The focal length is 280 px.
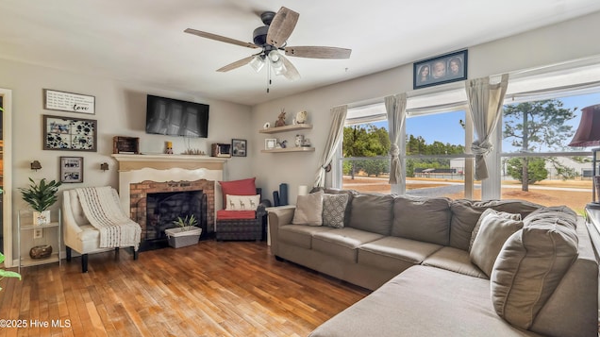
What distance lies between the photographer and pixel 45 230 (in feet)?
12.1

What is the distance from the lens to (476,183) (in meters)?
3.04

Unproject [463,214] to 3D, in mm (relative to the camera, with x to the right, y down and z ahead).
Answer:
(1559, 440, 2659)

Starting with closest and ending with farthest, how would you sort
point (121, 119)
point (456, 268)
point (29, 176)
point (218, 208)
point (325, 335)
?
point (325, 335)
point (456, 268)
point (29, 176)
point (121, 119)
point (218, 208)

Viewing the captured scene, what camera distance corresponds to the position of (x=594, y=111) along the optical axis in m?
1.76

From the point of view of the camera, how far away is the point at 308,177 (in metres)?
4.64

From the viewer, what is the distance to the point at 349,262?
2811 millimetres

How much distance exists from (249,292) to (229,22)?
252 centimetres

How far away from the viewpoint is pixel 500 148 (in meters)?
2.85

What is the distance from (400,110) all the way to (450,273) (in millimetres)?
2077

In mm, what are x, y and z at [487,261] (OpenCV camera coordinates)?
(1308, 652, 1949)

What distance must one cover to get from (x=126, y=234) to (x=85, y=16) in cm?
243

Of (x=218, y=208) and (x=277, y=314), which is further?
(x=218, y=208)

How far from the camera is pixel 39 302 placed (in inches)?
99.7

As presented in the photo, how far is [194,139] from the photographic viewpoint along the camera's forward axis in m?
5.01

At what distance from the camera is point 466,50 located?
2963 millimetres

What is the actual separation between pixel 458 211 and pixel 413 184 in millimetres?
849

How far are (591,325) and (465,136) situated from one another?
2.26 m

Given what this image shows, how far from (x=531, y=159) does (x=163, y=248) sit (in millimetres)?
4749

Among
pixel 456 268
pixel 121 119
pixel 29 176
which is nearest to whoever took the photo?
pixel 456 268

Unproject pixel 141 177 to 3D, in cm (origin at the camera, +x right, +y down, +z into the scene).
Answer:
(-245, 15, 433)
